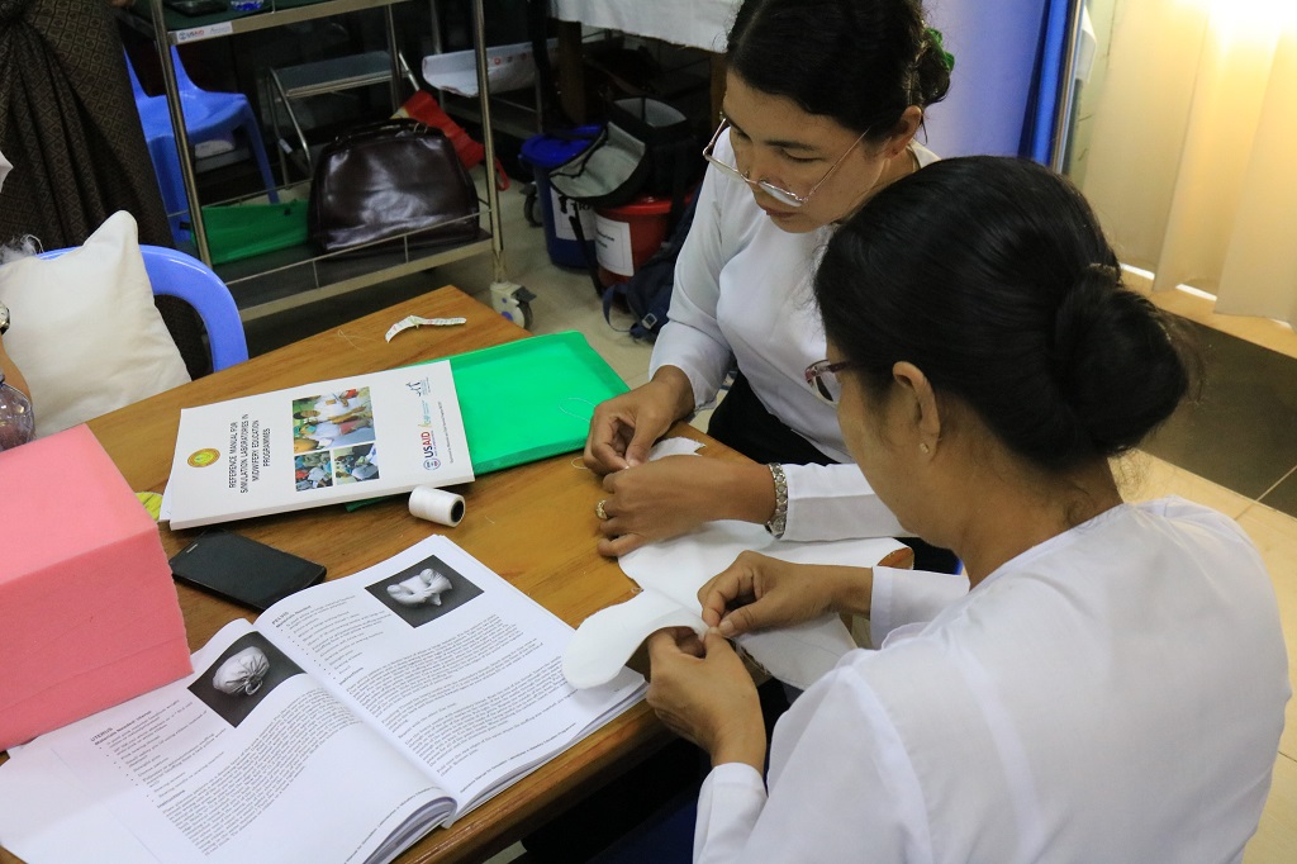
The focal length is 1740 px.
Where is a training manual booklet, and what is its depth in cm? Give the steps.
Position in the image: (317, 446)
Endpoints: (171, 475), (462, 418)
Apparent size = √((462 − 171)² + (475 − 418)²) = 297 px
Actual size ≈ 27.5 cm
Distance from the camera = focal length × actual size ÷ apparent size = 1740 × 27.5 ÷ 297 = 161.1 cm
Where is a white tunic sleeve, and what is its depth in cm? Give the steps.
Position in the image: (698, 304)
Endpoints: (695, 406), (708, 169)
Apparent size = √((708 − 695)² + (406 − 169)²) = 237 px
Actual size ≈ 25.5 cm
Distance from the camera = focal length × actual size ÷ apparent size = 1740 × 25.5 ÷ 237 = 187.2 cm
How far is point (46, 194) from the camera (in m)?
2.41
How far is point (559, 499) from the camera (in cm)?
158.2
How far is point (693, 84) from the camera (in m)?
3.57
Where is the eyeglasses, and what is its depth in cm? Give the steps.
Position in the image: (765, 184)
Endpoints: (703, 157), (826, 179)
Apparent size = √((826 − 703)² + (179 − 157)²) = 125 px
Actual size ≈ 11.8 cm
Distance from the camera = focal length × actual size ÷ apparent size = 1740 × 11.8 ÷ 125 = 164.3 cm
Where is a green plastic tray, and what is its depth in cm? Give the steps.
Position in the image: (527, 398)
Endpoints: (345, 504), (604, 362)
Apparent size = √((604 − 345)² + (504 − 362)²) = 295 px
Actual size ≈ 28.9 cm
Distance from the camera = focal length × actual size ÷ apparent size = 1740 × 28.9 ÷ 295 = 170.5 cm
